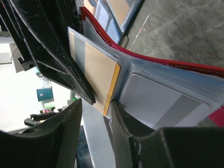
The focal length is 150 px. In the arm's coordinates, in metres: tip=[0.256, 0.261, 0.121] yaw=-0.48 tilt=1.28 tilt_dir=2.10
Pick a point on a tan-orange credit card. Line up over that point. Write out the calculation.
Tan-orange credit card: pixel (97, 75)
Where the gripper would land: (182, 88)
Offset right in the picture ≈ 0.006 m (as if seen from straight overhead; perspective puts the point's pixel left of the landing spot)
Offset up in the picture ≈ 0.029 m
Picture right, in the arm's axes = (cos(yaw), sin(yaw)) = (cos(-0.48), sin(-0.48)) = (0.887, -0.462)
Picture up, in the arm's axes = (-sin(yaw), cos(yaw)) = (0.462, 0.887)
Move = offset right × picture right + offset up × picture up = 0.006 × (0.887, -0.462) + 0.029 × (0.462, 0.887) = (0.019, 0.023) m
Goal = tip + move = (0.256, 0.261) + (0.019, 0.023) = (0.275, 0.284) m
Distance to move = √(0.019² + 0.023²) = 0.030 m
Lined up already (within 0.02 m)? 0.030 ≥ 0.02, so no
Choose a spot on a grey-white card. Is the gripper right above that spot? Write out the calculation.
Grey-white card: pixel (160, 102)
Where the gripper would land: (182, 88)
Offset right in the picture ≈ 0.048 m (as if seen from straight overhead; perspective puts the point's pixel left of the landing spot)
Offset up in the picture ≈ 0.017 m (as if seen from straight overhead; perspective puts the point's pixel below the landing spot)
Picture right, in the arm's axes = (cos(yaw), sin(yaw)) = (cos(-0.48), sin(-0.48)) = (0.887, -0.462)
Picture up, in the arm's axes = (-sin(yaw), cos(yaw)) = (0.462, 0.887)
Move = offset right × picture right + offset up × picture up = 0.048 × (0.887, -0.462) + 0.017 × (0.462, 0.887) = (0.050, -0.007) m
Goal = tip + move = (0.256, 0.261) + (0.050, -0.007) = (0.306, 0.254) m
Distance to move = √(0.050² + (-0.007)²) = 0.050 m
Lined up (within 0.02 m)? 0.050 ≥ 0.02, so no
